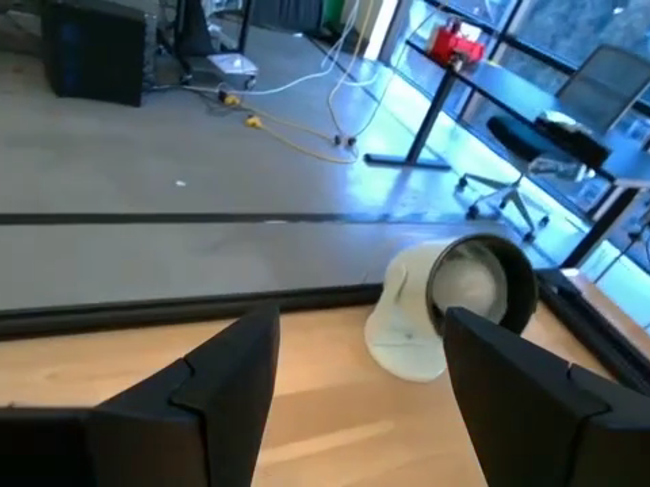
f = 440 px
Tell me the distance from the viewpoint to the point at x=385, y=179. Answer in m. 3.005 m
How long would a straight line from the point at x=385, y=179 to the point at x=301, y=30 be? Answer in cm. 307.1 cm
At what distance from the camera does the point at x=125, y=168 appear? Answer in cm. 215.0 cm
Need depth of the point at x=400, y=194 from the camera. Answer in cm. 291.5 cm
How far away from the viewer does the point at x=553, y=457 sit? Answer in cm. 6.4 cm
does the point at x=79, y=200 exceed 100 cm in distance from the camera Yes
